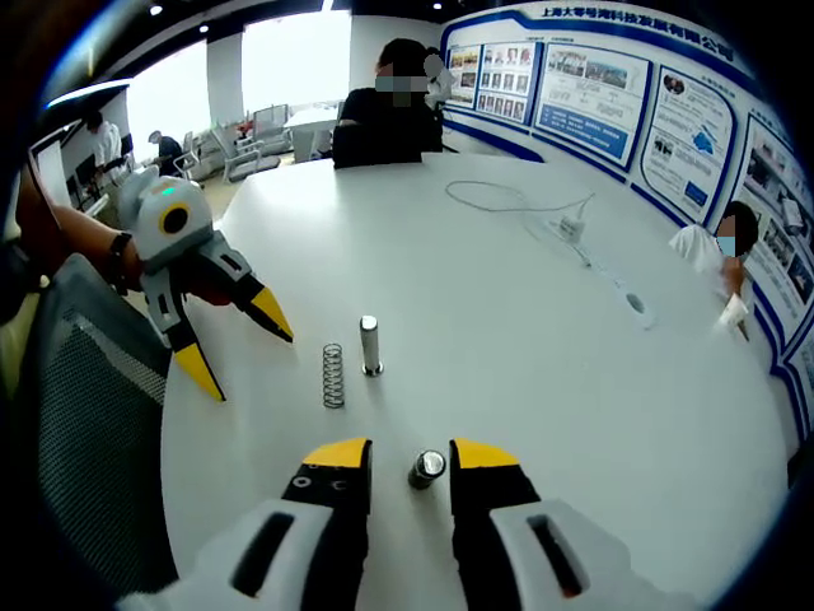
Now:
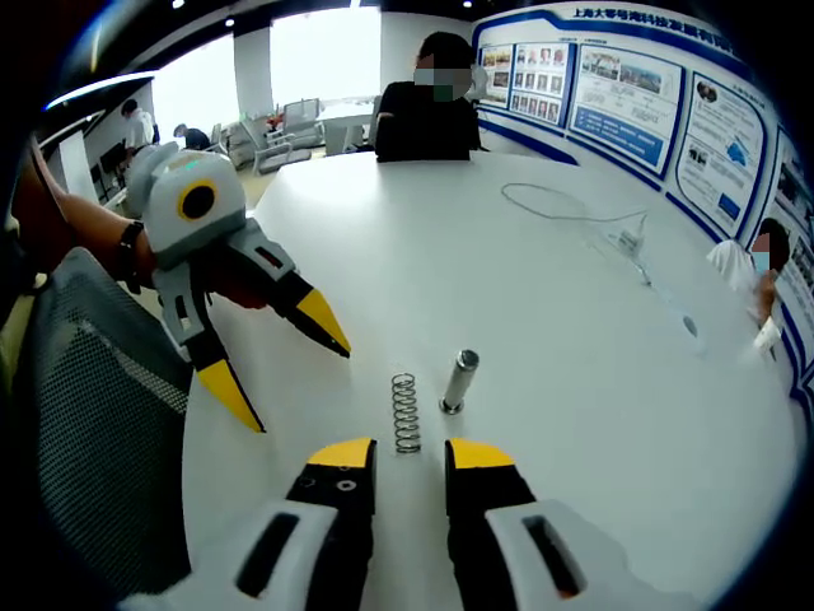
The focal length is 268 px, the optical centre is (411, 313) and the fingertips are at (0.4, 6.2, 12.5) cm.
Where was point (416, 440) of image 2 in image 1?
[340, 397]
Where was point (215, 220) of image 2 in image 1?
[189, 234]
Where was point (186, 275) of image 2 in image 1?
[166, 278]
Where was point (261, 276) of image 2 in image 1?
[225, 278]
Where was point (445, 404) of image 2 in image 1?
[367, 368]
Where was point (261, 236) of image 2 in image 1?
[225, 245]
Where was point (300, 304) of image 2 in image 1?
[254, 300]
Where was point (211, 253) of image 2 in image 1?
[186, 261]
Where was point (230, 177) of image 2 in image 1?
[199, 199]
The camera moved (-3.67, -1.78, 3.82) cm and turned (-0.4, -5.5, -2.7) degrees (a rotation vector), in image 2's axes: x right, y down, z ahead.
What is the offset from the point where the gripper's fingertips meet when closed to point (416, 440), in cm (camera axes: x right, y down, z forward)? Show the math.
Match in image 1: (340, 397)
Lens distortion: too large to triangulate
Depth ~ 15.4 cm
Right of the camera ~ 0.3 cm
Down from the camera ~ 7.9 cm
From the fingertips = (right, down, depth) - fingertips = (0.3, 7.9, 15.4) - (0.4, 6.2, 12.5) = (-0.1, 1.7, 2.9) cm
Would closing now pinch that exact spot? no
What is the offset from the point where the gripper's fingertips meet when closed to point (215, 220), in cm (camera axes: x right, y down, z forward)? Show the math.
Match in image 1: (189, 234)
Lens distortion: too large to triangulate
Depth ~ 14.3 cm
Right of the camera ~ -13.8 cm
Down from the camera ~ -6.5 cm
From the fingertips = (right, down, depth) - fingertips = (-13.8, -6.5, 14.3) - (0.4, 6.2, 12.5) = (-14.2, -12.7, 1.8) cm
Would closing now pinch that exact spot? no
